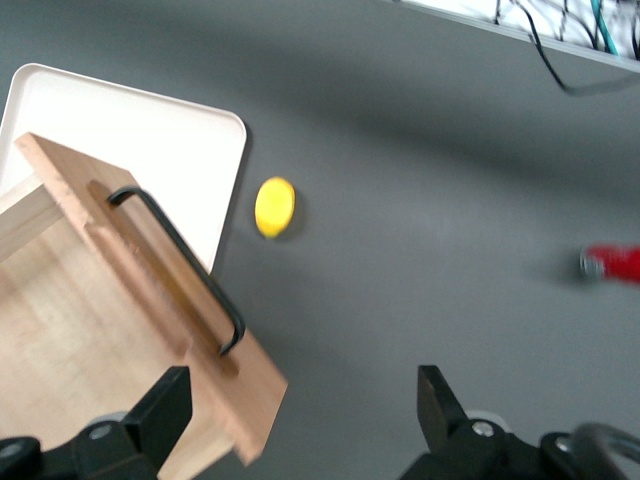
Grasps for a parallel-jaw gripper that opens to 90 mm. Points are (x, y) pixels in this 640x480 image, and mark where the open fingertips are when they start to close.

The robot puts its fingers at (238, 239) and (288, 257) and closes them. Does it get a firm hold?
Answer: No

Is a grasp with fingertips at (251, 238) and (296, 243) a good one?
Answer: No

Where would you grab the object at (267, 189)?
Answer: [[252, 207], [301, 208]]

